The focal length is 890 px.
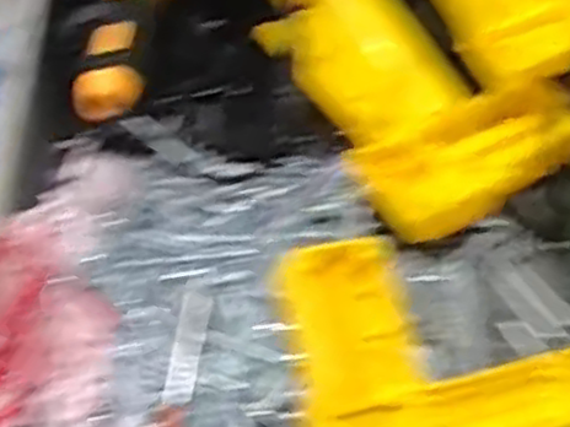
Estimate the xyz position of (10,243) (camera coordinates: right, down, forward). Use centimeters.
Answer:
(-13.5, 1.6, 43.4)

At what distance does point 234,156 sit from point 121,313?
0.113 metres

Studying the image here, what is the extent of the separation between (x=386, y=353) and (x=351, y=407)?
30mm

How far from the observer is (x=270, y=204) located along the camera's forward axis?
44.4cm

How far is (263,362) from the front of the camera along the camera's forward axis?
405 millimetres

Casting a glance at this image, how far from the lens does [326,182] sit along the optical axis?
0.456 m

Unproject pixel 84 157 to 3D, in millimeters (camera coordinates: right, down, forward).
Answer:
(-109, -29, 486)

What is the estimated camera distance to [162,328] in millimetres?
406

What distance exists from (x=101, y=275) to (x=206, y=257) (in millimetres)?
52

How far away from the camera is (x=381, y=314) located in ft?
1.319

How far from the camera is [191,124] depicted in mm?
492

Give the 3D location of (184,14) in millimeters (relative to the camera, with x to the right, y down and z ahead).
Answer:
(-55, -107, 500)

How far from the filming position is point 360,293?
40.0 centimetres

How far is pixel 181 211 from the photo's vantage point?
44.9 centimetres

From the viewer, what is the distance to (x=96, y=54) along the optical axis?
1.175 ft
